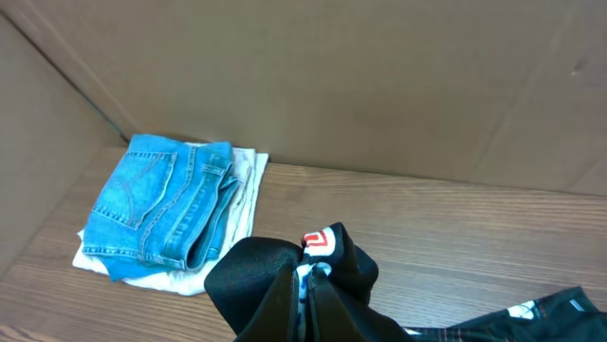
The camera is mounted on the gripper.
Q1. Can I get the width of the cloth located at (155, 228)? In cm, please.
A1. Roughly 22.6cm.

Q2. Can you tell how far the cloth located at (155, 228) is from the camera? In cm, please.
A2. Roughly 46.6cm.

